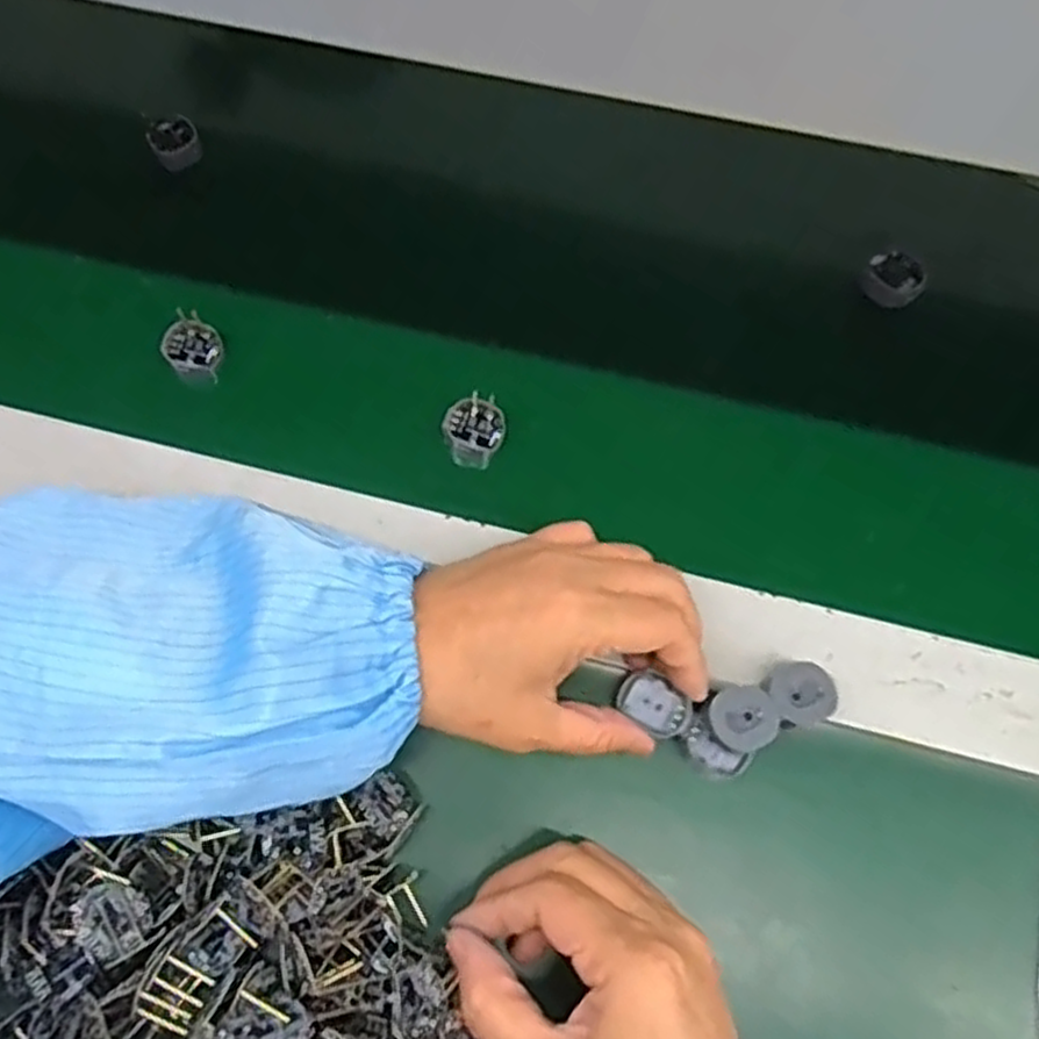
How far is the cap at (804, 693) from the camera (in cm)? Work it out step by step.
Opposite edges: (761, 688), (836, 688)
Actual span ≈ 3.2 cm
Span in the image = 836 − 761 = 75 px
Focal length ≈ 860 px
Depth = focal length × actual span ÷ span in the image = 860 × 3.2 ÷ 75 = 36.7 cm
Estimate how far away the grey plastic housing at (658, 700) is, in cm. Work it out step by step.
Opposite edges: (623, 679), (688, 728)
Actual span ≈ 3.4 cm
Span in the image = √((688 − 623)² + (728 − 679)²) = 81 px
Depth = focal length × actual span ÷ span in the image = 860 × 3.4 ÷ 81 = 36.1 cm
